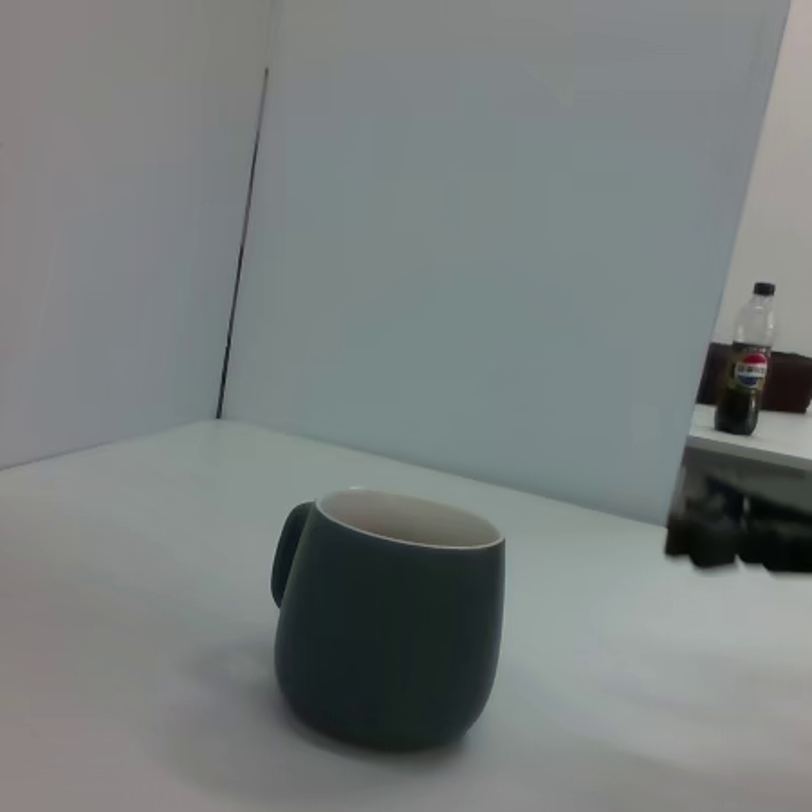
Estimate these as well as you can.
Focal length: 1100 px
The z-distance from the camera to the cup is 42.6 cm.
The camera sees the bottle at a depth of 167.8 cm.
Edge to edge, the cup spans 9.3 cm.
